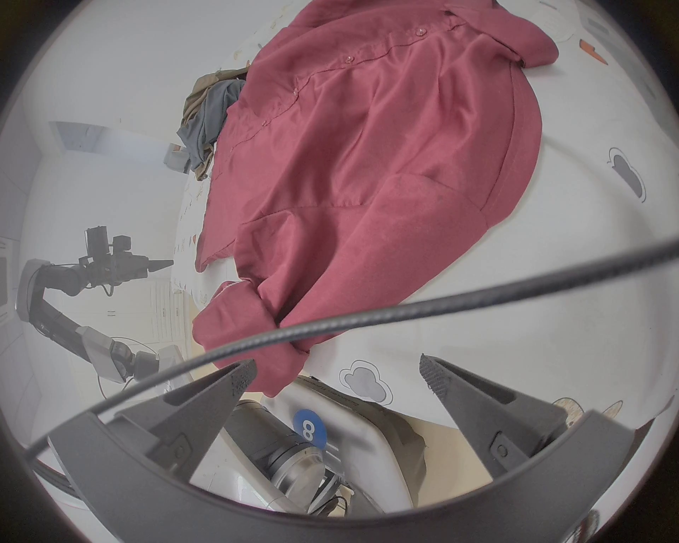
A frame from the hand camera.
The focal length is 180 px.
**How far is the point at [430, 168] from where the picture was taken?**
89 mm

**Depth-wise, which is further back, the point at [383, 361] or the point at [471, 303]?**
the point at [383, 361]

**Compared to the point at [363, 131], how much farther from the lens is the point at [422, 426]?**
243 mm

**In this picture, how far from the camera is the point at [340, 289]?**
116 mm

